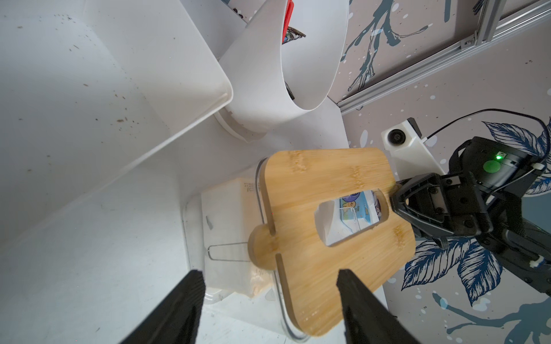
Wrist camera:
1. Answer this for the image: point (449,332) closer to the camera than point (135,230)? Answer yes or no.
no
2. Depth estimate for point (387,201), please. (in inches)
Roughly 8.1 inches from the viewpoint.
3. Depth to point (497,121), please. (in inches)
Point (497,121) sits about 21.0 inches away.
